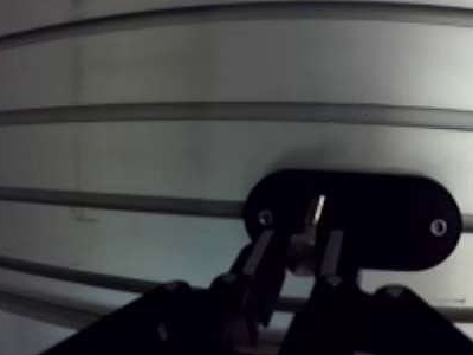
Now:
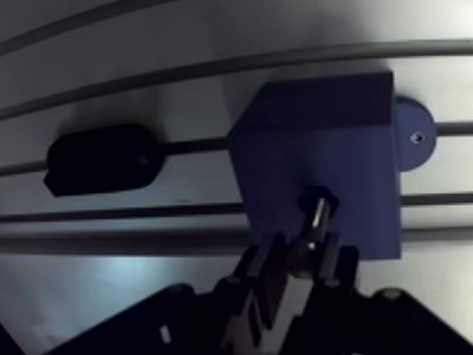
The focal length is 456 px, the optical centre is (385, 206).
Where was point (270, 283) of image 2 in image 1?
on the gripper
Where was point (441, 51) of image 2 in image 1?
out of view
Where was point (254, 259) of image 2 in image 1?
on the gripper
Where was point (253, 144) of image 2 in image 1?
out of view
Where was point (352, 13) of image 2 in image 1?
out of view
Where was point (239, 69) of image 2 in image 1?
out of view
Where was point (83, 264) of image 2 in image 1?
out of view
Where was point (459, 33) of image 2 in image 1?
out of view
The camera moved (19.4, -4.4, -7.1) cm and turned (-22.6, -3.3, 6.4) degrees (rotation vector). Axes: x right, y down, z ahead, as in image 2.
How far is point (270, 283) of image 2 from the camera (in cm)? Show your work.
Match in image 1: it moves with the camera, so can't triangulate
Estimated depth ≈ 14.9 cm
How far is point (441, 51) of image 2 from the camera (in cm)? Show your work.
Match in image 1: out of view, so can't triangulate
Estimated depth ≈ 24.0 cm
